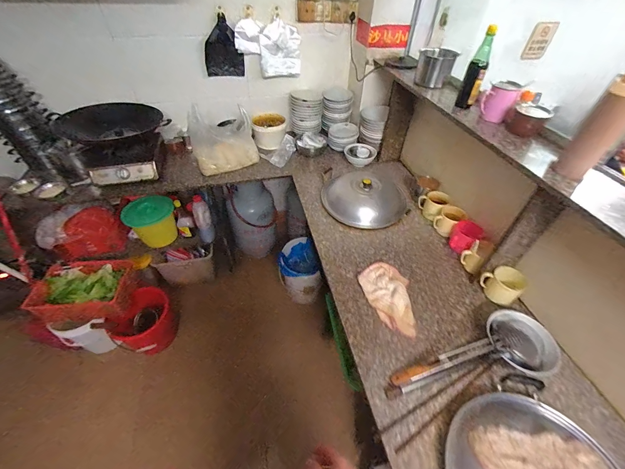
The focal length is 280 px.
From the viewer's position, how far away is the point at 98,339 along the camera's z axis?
1.457 metres

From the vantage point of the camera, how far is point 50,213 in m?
1.432

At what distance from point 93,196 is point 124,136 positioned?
1.205 ft

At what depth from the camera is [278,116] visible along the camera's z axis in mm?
1566

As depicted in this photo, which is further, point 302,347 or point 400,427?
point 302,347

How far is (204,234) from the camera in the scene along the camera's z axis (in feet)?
5.567

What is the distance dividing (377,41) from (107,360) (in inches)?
87.19

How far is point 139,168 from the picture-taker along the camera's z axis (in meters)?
1.326

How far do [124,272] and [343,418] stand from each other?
1.453 metres

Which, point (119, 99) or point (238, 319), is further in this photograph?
point (238, 319)

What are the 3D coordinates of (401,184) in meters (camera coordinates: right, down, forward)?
(0.430, -0.239, 1.329)

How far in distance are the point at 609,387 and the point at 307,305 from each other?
51.08 inches

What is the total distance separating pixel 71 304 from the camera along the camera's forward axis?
1.324m

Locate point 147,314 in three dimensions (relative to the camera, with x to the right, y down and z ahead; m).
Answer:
(-0.910, 0.437, 1.523)

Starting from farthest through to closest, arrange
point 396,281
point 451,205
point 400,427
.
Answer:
point 451,205 > point 396,281 > point 400,427

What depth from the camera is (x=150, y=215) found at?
153.6cm

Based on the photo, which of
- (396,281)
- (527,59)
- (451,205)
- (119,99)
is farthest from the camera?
(527,59)

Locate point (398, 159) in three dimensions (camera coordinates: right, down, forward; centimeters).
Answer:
(47.9, -41.7, 154.0)

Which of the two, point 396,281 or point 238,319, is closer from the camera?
point 396,281

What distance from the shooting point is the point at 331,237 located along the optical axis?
115.4cm

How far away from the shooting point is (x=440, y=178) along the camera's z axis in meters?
1.291

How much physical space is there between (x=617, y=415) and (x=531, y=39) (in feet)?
6.714

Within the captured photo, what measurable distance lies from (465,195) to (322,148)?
786 millimetres
